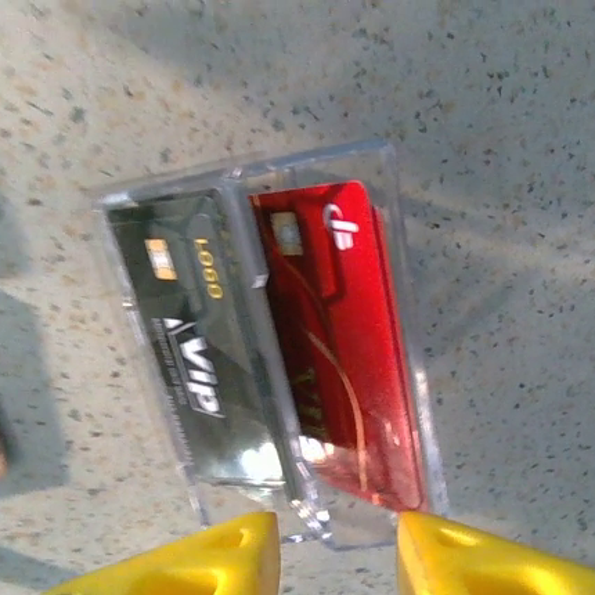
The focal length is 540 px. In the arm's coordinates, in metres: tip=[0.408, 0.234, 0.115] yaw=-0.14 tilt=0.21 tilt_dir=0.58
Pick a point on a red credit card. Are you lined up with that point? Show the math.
Red credit card: pixel (330, 289)
Where the gripper would land: (303, 397)
Gap right in the image: about 0.006 m
Gap up in the image: about 0.032 m
Image right, in the arm's axes = (cos(yaw), sin(yaw)) = (cos(-0.14), sin(-0.14)) = (0.990, -0.140)
Image up, in the arm's axes = (-sin(yaw), cos(yaw)) = (0.140, 0.990)
Move = gap right * image right + gap up * image up = 0.006 * (0.990, -0.140) + 0.032 * (0.140, 0.990) = (0.010, 0.031) m
Target = tip + move = (0.408, 0.234) + (0.010, 0.031) = (0.418, 0.265) m
Length of the move = sqrt(0.010^2 + 0.031^2) = 0.033 m
Lined up (within 0.02 m)? 0.033 >= 0.02, so no
